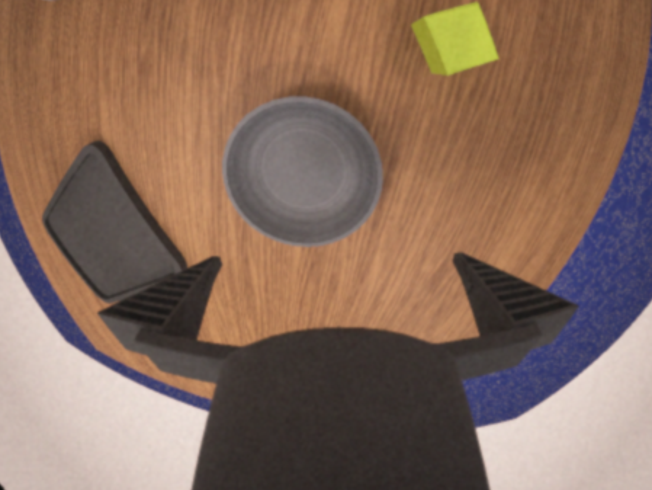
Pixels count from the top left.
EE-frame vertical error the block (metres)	0.099 up
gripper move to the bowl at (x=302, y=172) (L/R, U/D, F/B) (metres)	0.022 to the left; 0.014 up; 0.072 forward
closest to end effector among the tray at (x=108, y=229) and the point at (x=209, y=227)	point at (x=209, y=227)
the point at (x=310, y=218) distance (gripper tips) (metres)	0.075
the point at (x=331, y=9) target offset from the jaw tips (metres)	0.003 to the left; 0.117 up; 0.074 forward
